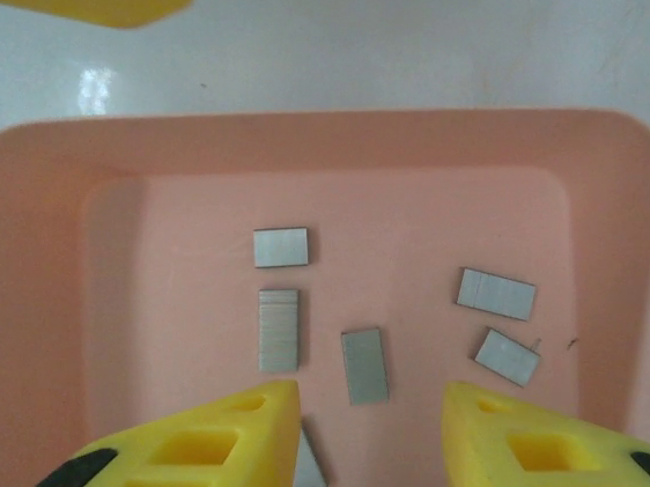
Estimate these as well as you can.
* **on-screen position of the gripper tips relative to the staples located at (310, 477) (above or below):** above
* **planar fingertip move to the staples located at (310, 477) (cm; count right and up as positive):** -1.9, -6.2
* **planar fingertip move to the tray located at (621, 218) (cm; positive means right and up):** 7.5, 1.7
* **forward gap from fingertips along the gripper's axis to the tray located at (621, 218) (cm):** 5.5
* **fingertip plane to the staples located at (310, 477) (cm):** 2.7
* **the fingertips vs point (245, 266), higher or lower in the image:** lower
